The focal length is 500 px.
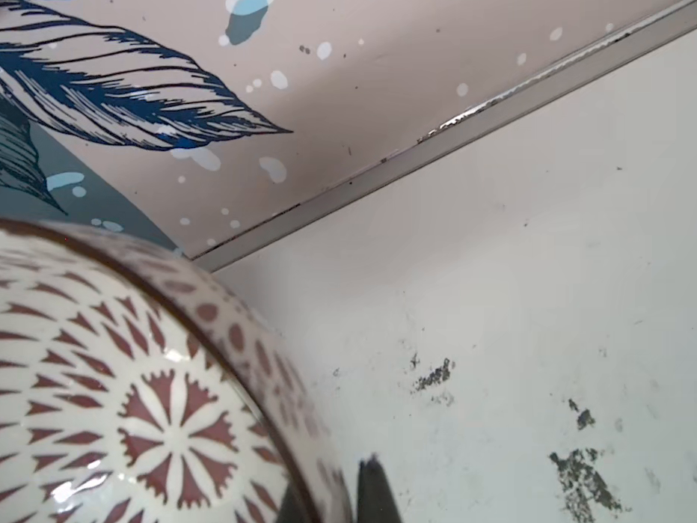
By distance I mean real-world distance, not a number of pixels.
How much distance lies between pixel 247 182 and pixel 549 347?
0.26 meters

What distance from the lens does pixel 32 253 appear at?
0.294ft

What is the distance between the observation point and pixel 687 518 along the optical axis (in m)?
0.24

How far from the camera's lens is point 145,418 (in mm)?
130

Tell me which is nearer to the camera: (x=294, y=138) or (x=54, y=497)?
(x=54, y=497)

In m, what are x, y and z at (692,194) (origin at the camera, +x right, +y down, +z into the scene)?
(0.200, -0.038, 0.296)

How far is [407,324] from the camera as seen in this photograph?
33.2cm

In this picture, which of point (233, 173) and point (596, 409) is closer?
point (596, 409)

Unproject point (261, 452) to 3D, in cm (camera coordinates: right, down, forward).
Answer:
(-2.0, 4.0, 12.0)

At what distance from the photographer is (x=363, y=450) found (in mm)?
310

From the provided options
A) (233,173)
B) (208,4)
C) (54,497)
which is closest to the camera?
(54,497)

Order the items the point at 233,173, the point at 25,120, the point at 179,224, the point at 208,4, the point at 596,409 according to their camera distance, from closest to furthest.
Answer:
the point at 596,409
the point at 208,4
the point at 25,120
the point at 233,173
the point at 179,224

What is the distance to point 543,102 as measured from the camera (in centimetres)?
36.8

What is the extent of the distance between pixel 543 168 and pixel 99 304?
30.3cm

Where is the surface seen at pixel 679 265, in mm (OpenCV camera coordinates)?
(182, 1, 284)

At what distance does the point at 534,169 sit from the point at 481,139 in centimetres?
4.7

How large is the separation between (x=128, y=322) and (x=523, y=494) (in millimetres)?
227

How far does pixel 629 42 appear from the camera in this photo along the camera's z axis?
1.209ft

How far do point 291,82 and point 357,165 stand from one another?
94mm

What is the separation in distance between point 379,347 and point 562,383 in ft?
0.35

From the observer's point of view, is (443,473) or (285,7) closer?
(443,473)

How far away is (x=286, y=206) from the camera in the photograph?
442 mm

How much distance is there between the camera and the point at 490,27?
360 mm
